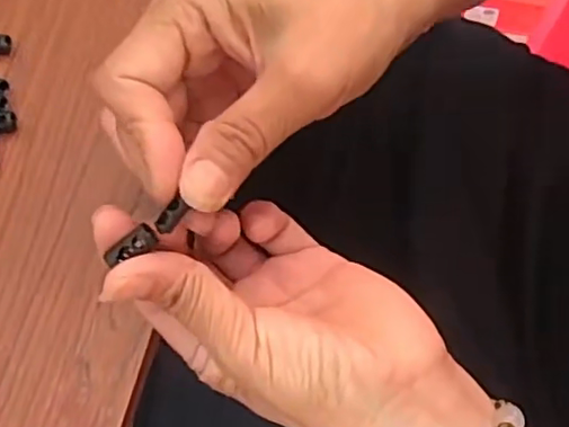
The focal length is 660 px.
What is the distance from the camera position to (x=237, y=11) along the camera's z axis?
22.7 cm

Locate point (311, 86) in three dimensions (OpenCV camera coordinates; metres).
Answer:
(0.009, -0.043, 0.223)

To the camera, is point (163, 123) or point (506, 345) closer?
point (163, 123)

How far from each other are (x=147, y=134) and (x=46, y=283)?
108mm

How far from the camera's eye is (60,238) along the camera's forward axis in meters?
0.296

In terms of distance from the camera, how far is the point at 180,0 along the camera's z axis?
0.731 ft

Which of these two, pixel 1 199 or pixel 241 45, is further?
pixel 1 199

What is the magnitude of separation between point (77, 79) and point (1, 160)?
53mm

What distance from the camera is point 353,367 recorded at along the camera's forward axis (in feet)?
0.719

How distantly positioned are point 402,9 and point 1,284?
0.204 meters

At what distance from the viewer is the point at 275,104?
0.221m

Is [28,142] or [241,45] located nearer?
[241,45]

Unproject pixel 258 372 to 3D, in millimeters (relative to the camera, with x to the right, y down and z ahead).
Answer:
(-9, 53, 218)

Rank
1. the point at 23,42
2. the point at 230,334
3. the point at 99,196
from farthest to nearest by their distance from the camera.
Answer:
the point at 23,42 > the point at 99,196 > the point at 230,334

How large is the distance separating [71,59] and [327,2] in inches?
6.13

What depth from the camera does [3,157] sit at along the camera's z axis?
1.024 ft

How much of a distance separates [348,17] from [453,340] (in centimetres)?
19.8

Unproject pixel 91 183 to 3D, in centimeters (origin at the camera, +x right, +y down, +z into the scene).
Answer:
(-8.8, -1.4, 30.5)

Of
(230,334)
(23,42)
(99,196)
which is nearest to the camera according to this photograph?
(230,334)

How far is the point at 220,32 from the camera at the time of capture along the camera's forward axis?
0.228 meters

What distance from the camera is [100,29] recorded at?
0.334 metres

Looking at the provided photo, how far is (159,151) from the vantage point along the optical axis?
0.220 m

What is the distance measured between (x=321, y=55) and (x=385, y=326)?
0.098 m
